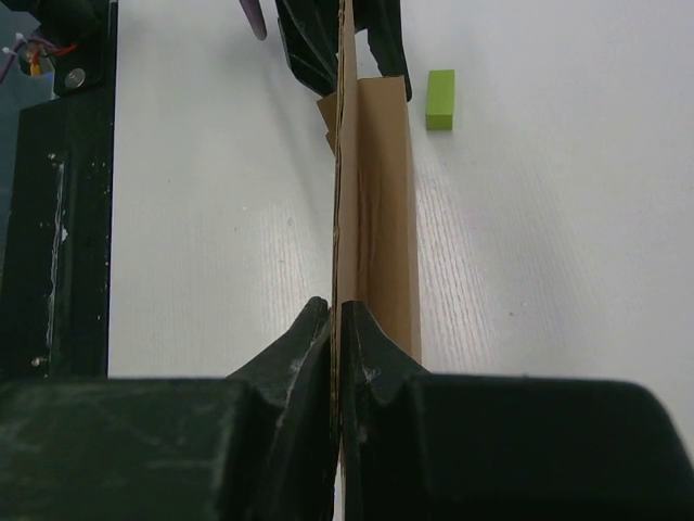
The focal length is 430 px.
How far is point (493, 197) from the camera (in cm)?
38.1
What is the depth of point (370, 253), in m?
0.240
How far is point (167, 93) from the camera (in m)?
0.501
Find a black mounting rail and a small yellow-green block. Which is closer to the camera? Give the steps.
Black mounting rail: at (54, 217), depth ≈ 47.9 cm
Small yellow-green block: at (441, 100), depth ≈ 39.2 cm
Comparison: 39.2 < 47.9
Answer: small yellow-green block
